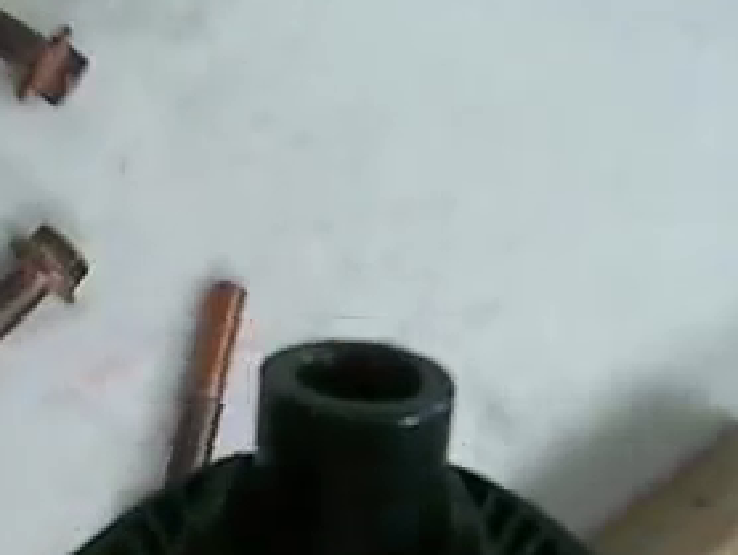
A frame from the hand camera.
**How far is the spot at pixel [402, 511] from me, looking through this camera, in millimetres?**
Roughly 117 millimetres.

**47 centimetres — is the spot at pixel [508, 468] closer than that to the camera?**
Yes.

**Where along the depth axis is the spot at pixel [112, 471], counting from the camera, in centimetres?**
Roughly 28.8 centimetres.

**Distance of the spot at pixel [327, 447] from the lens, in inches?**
Roughly 4.5 inches.

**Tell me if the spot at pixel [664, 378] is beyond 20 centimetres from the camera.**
Yes.

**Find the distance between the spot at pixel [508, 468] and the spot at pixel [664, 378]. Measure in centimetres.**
Roughly 5.9 centimetres.

